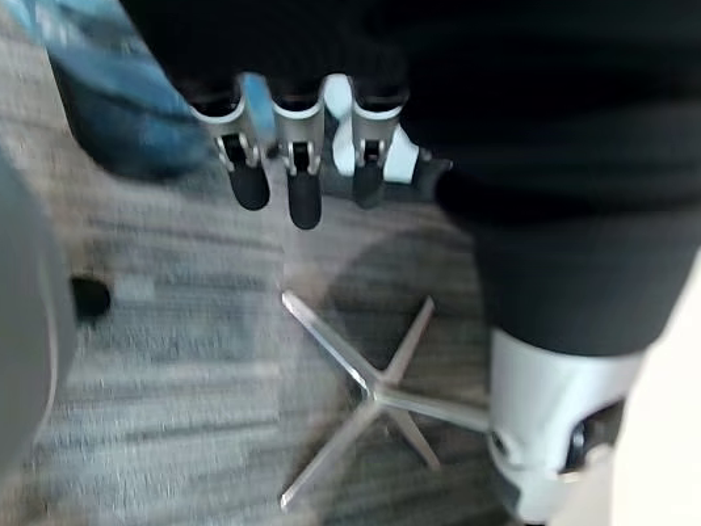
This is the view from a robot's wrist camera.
Input: Quick one: depth of the spot at [248, 453]?
Output: I'd estimate 583 mm.
Input: Can you tell me which is farther away, the spot at [205, 243] or the spot at [516, 493]?
Output: The more distant is the spot at [205, 243].
Input: Which of the spot at [349, 293] and the spot at [110, 290] is the camera farther from?
Output: It's the spot at [349, 293].
Input: Of the spot at [613, 188] and the spot at [234, 405], which one is farther from the camera?
Output: The spot at [234, 405].
